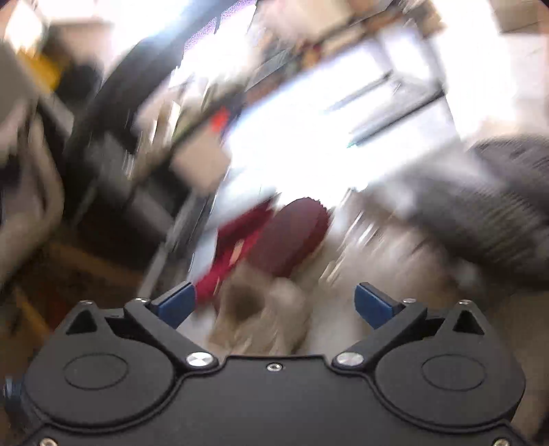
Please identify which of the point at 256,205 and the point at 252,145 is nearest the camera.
point at 256,205
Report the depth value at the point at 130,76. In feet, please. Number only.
1.2
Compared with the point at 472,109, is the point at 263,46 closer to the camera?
No.
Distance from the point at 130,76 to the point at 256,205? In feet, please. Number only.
1.3
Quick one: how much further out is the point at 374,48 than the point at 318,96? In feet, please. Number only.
0.8
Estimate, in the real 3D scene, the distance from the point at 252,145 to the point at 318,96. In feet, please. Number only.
1.5
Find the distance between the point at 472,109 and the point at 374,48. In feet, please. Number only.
5.3
